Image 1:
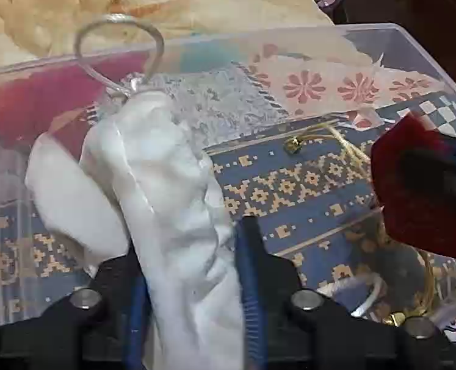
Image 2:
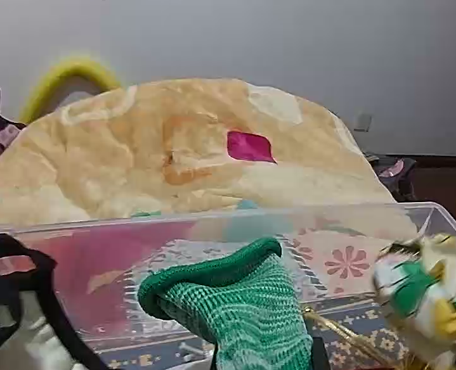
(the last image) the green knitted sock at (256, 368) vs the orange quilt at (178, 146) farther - The orange quilt.
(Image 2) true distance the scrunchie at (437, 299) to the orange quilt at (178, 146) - 0.576 m.
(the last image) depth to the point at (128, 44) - 1.353 m.
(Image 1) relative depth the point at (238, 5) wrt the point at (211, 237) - 0.465 m.
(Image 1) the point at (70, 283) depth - 0.171 m.
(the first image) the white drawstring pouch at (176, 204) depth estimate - 0.096 m.
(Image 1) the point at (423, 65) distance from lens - 0.198 m.
